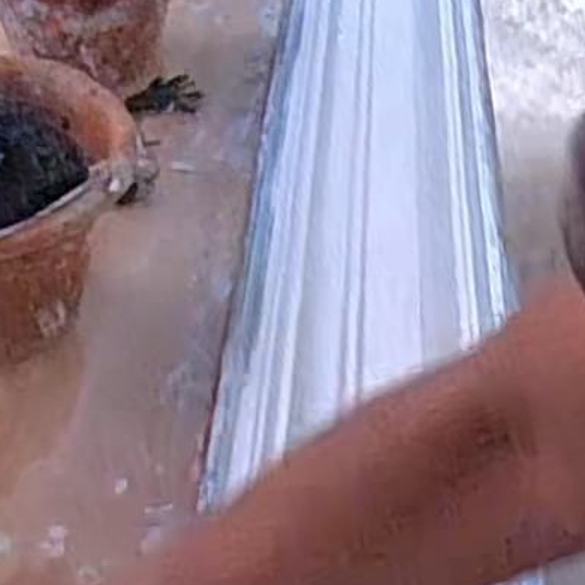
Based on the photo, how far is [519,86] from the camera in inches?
102.02

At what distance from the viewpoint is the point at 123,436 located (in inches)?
29.34

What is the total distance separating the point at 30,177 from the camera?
28.38 inches

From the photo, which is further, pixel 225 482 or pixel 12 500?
pixel 12 500

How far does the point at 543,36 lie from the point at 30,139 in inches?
91.32

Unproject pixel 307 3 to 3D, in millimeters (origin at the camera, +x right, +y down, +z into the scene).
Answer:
(17, -314, 1111)

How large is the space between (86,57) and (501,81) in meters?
1.745

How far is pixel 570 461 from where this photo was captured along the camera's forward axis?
1.235ft

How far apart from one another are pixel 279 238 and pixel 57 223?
0.203m

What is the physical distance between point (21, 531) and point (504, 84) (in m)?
2.141

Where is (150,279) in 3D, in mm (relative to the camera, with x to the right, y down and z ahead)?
(-119, -11, 861)

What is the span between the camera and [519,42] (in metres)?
2.789

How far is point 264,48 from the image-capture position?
3.776ft

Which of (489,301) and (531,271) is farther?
(531,271)

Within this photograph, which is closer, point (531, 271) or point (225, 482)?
point (225, 482)

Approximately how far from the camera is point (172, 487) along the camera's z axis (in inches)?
28.59

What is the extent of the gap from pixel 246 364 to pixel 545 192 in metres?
1.475

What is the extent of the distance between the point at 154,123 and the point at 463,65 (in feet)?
1.017

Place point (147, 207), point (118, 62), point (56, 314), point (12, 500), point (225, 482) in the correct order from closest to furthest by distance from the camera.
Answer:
point (225, 482)
point (12, 500)
point (56, 314)
point (147, 207)
point (118, 62)

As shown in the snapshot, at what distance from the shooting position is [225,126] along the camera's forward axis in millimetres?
1032

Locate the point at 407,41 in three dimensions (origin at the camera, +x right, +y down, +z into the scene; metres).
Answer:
(0.120, -0.262, 1.071)

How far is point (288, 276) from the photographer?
2.605ft

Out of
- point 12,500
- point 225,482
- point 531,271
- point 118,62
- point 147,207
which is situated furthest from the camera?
point 531,271
